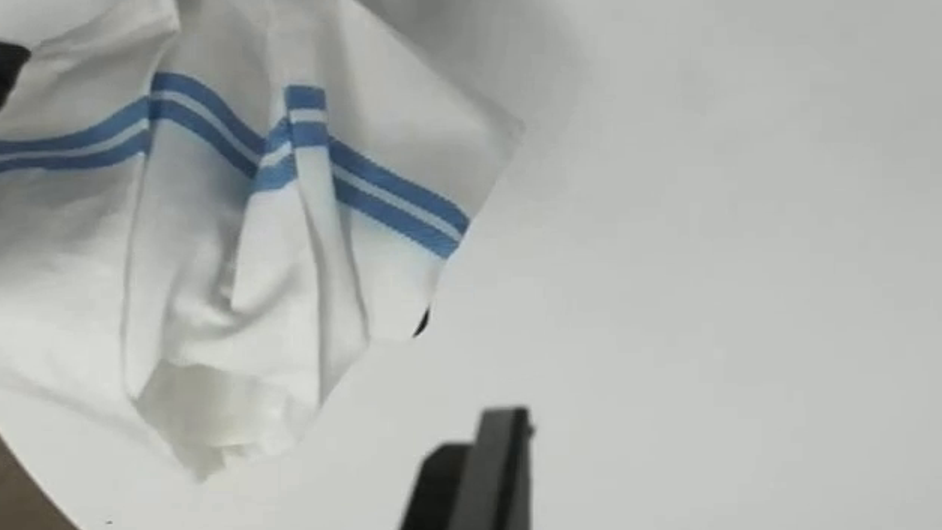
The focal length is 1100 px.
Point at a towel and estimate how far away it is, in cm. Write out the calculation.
Position in the image: (187, 234)
Opposite edges: (35, 392), (383, 22)
Size in the image = √((383 − 35)² + (392 − 22)²) = 508 px
Actual size ≈ 20.4 cm
Depth = focal length × actual size / size in the image = 1100 × 20.4 / 508 = 44.2 cm
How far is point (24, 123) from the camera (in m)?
0.492
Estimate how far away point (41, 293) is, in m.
0.416
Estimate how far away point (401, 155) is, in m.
0.463
